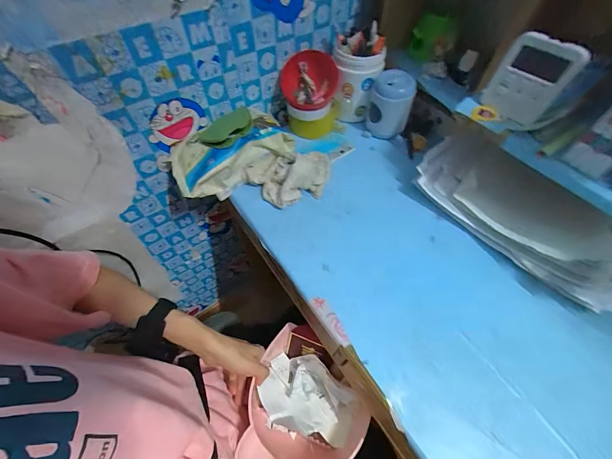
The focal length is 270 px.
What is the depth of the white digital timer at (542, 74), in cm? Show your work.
Edge pixels: (570, 42), (502, 120)
Actual size ≈ 12.2 cm
Size in pixels = √((570 − 502)² + (120 − 42)²) = 103 px
Distance = focal length × actual size / size in pixels = 270 × 12.2 / 103 = 32.0 cm
